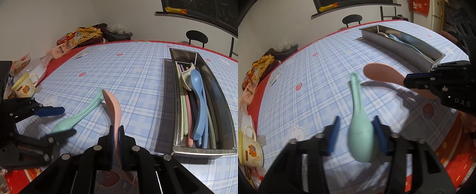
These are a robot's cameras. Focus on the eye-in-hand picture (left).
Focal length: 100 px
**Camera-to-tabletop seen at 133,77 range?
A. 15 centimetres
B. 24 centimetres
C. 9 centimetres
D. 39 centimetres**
B.

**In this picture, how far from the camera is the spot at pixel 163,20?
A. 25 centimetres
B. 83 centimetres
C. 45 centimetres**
B.

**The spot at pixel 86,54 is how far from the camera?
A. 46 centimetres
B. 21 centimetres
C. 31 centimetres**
A.

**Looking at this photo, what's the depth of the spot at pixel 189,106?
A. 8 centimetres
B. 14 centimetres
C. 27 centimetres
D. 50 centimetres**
B.

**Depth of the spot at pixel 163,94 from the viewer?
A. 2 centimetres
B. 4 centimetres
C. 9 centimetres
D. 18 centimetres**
D.

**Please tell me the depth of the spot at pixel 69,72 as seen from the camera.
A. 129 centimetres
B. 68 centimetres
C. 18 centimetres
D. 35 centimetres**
D.

